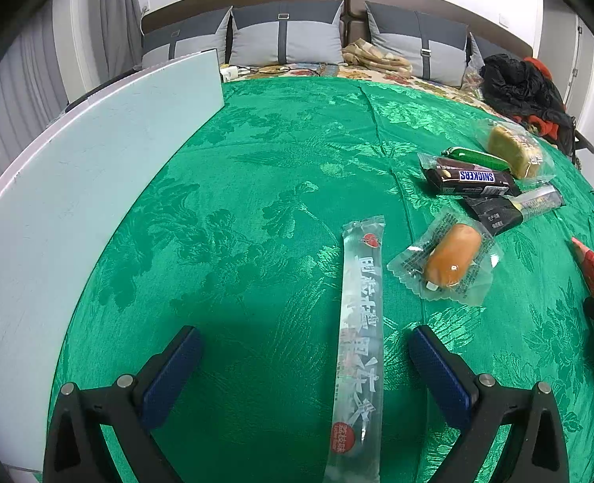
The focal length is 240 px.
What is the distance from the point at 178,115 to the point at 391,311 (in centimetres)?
27.8

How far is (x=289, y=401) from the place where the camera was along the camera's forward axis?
9.0cm

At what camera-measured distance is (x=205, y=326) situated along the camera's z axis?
114 millimetres

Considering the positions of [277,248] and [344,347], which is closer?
[344,347]

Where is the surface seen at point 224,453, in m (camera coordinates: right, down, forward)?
(-0.033, 0.092, 0.073)

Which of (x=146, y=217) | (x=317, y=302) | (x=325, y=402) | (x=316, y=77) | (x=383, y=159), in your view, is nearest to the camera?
(x=325, y=402)

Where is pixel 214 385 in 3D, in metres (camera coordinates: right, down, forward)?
(-0.039, 0.066, 0.095)

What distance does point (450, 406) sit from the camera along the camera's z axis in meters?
0.057

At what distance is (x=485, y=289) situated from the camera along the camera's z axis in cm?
11.8

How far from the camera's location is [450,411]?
0.183ft

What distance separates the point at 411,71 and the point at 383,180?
1.069m

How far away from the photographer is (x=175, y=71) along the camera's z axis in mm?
191

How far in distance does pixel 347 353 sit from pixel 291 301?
4.2 cm

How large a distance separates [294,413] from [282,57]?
125.0 centimetres

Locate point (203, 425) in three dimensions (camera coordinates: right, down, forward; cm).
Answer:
(-4.4, 8.2, 8.1)

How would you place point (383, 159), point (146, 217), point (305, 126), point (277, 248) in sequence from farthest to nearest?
point (305, 126) → point (383, 159) → point (146, 217) → point (277, 248)

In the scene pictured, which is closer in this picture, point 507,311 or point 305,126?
point 507,311

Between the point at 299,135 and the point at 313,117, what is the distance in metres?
0.056

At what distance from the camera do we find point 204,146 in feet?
0.788

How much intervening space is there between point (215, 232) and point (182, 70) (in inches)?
8.26

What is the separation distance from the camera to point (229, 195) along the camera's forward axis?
0.589 ft

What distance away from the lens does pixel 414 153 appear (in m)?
0.220
